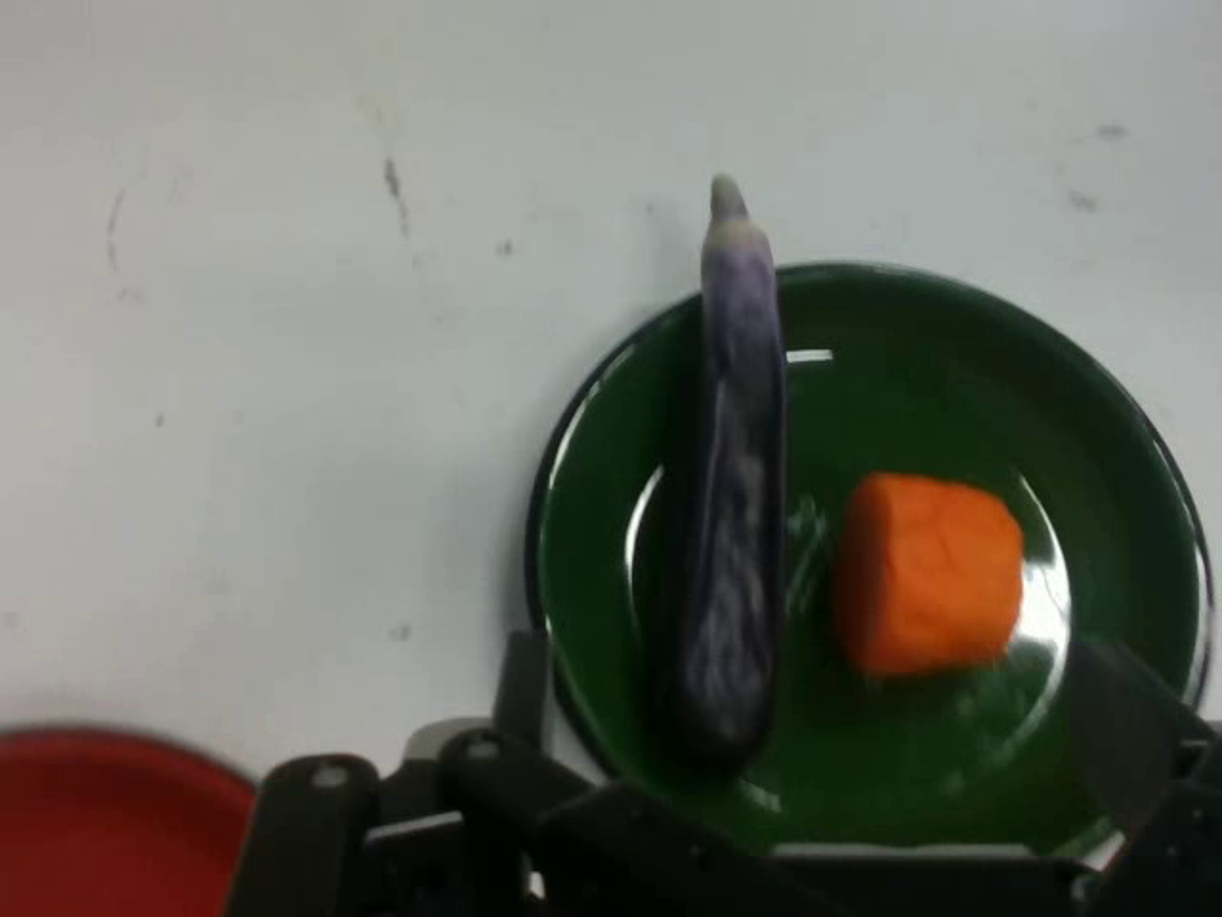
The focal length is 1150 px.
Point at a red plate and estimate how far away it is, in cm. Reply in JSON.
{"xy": [121, 826], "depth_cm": 36.5}
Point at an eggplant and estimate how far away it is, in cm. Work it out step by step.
Location: (732, 591)
Edge pixels: (718, 766), (758, 229)
Size in the image = sqrt((758 - 718)^2 + (766 - 229)^2) = 538 px
True size: about 18.2 cm
Distance = focal length * true size / size in the image = 1150 * 18.2 / 538 = 38.9 cm
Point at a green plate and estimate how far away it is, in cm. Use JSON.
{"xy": [923, 373], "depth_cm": 43.1}
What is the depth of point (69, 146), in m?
0.498
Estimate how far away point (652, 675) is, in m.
0.382
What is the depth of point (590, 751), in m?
0.357
